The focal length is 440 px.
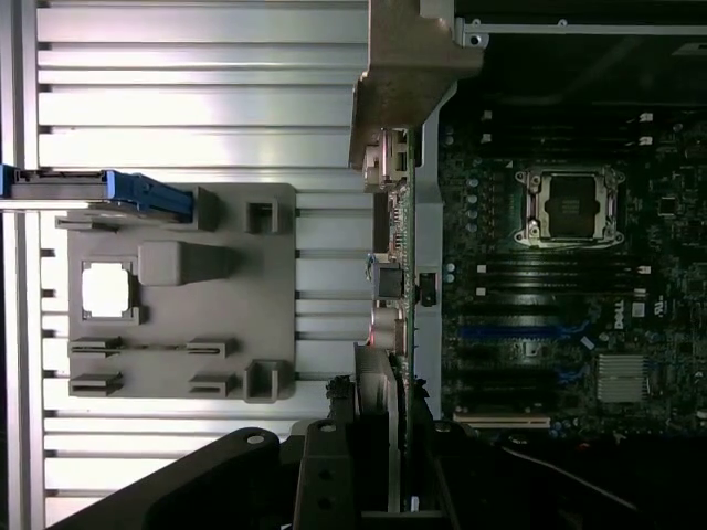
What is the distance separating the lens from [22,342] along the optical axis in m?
0.43

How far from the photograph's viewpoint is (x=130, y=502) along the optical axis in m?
0.08

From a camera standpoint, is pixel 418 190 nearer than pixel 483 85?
Yes

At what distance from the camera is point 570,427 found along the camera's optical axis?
0.41 metres

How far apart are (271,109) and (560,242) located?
0.30 metres

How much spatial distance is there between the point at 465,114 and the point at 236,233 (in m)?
0.24

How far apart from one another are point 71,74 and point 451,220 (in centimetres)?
39.4

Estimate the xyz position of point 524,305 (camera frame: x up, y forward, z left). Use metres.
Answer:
(-0.032, 0.401, -0.159)

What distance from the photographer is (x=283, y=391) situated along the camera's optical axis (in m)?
0.41

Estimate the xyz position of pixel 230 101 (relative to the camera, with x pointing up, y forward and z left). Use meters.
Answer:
(0.163, 0.416, 0.117)

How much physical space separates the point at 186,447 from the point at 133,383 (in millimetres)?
82

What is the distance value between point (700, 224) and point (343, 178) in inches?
13.21

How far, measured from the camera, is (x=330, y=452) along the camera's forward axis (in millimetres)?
95

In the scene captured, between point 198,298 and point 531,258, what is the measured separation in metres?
0.32

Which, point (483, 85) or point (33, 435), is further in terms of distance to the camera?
point (33, 435)

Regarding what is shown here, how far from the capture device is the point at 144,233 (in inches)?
16.26

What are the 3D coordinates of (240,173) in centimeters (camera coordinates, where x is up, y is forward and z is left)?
(9.3, 41.9, 10.8)

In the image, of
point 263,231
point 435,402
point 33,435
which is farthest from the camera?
point 33,435

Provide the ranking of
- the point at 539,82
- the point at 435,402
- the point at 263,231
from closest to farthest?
the point at 435,402 < the point at 539,82 < the point at 263,231

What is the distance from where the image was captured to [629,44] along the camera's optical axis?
0.894ft

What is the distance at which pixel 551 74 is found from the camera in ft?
1.07

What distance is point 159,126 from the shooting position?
41.9 cm

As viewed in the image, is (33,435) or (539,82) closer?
(539,82)
